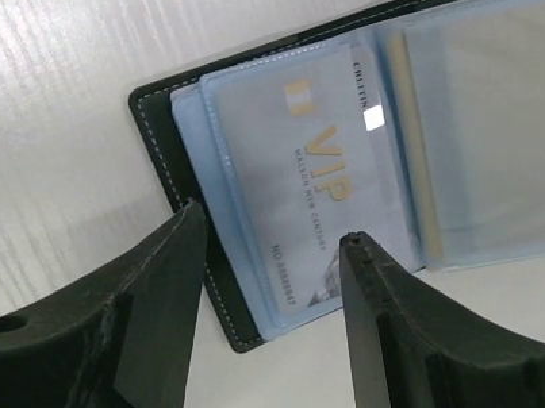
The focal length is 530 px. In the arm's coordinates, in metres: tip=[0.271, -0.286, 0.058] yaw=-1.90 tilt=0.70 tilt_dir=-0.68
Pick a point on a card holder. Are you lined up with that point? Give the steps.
Card holder: at (442, 119)
Where the gripper would land if it went straight down: (249, 212)
Offset right in the image ≈ 0.066 m
Offset up in the image ≈ 0.031 m
Image right, in the arm's axes = (cos(yaw), sin(yaw)) = (cos(-1.90), sin(-1.90)) = (-0.323, -0.946)
Image up, in the arm's axes = (-sin(yaw), cos(yaw)) = (0.946, -0.323)
Move = offset right · image right + offset up · image up = 0.066 · (-0.323, -0.946) + 0.031 · (0.946, -0.323) = (0.008, -0.072) m
Target = tip + move = (0.271, -0.286) + (0.008, -0.072) = (0.279, -0.358) m
Distance to move = √(0.008² + (-0.072)²) = 0.072 m
Lined up (within 0.02 m)? 0.072 ≥ 0.02, so no
